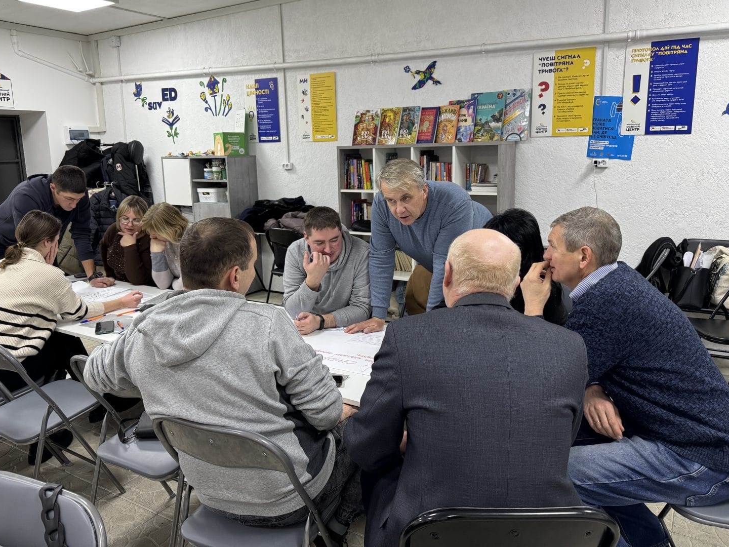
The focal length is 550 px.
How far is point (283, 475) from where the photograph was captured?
147 centimetres

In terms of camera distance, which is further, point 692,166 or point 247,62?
point 247,62

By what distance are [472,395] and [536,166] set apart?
384cm

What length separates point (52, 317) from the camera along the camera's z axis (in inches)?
103

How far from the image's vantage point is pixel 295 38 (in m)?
5.60

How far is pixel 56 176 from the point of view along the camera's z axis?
357 cm

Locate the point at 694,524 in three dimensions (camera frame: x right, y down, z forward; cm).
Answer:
(137, 104, 231)

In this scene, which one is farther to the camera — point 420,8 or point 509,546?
point 420,8

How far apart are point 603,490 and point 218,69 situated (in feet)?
19.0

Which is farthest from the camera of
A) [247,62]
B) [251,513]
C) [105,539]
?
[247,62]

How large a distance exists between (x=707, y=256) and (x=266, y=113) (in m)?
4.33

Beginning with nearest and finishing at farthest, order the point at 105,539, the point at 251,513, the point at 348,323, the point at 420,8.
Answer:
the point at 105,539
the point at 251,513
the point at 348,323
the point at 420,8

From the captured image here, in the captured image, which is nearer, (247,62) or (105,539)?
(105,539)

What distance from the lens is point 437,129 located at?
487 cm

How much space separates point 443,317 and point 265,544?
781 millimetres

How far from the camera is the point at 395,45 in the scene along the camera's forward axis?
5056 millimetres

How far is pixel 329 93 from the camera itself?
5503mm

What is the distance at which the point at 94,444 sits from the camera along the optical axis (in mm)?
2953

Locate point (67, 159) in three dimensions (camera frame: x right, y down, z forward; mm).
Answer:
(-3529, -1351, 6523)

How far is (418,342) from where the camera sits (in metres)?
1.21

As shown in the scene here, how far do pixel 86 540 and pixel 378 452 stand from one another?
26.0 inches

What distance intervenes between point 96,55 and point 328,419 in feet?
23.9

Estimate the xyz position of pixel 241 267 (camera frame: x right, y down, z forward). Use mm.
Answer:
(-336, -16, 1503)
